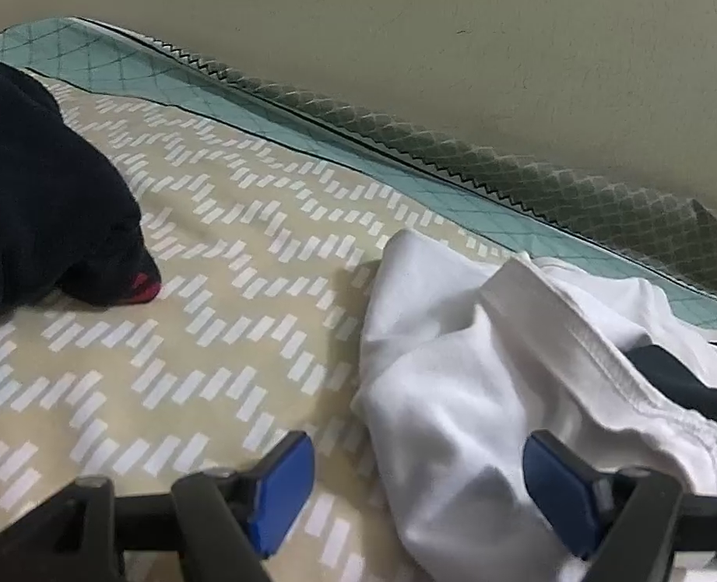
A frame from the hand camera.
the surface at (613, 76) range from camera: 38.2 centimetres
the surface at (180, 0) compared to the surface at (72, 145), nearer: the surface at (72, 145)
farther from camera (the surface at (46, 200) vs the surface at (297, 124)): the surface at (297, 124)
